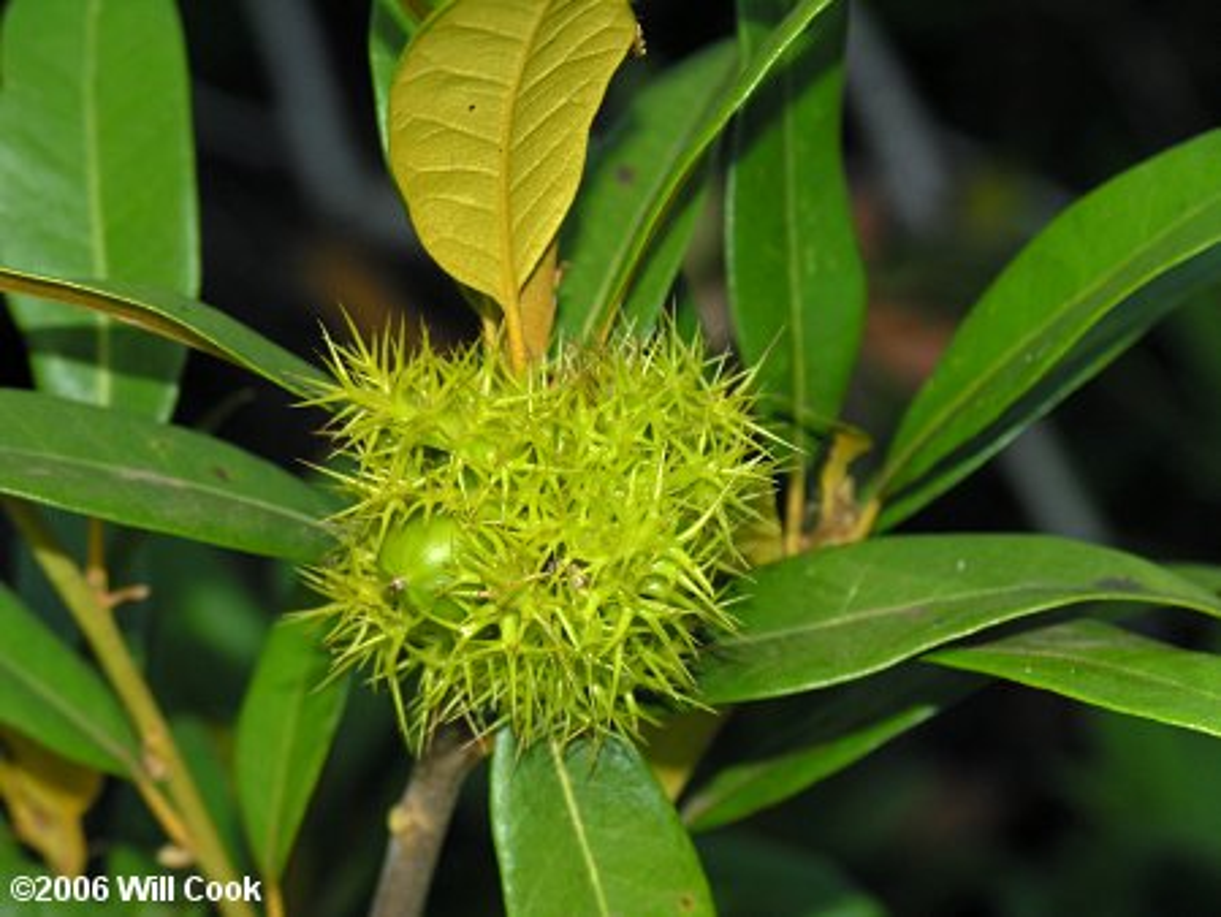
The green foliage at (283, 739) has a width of 10mm.
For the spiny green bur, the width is 44mm.
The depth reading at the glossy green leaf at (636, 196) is 341mm.
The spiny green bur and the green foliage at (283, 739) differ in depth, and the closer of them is the spiny green bur.
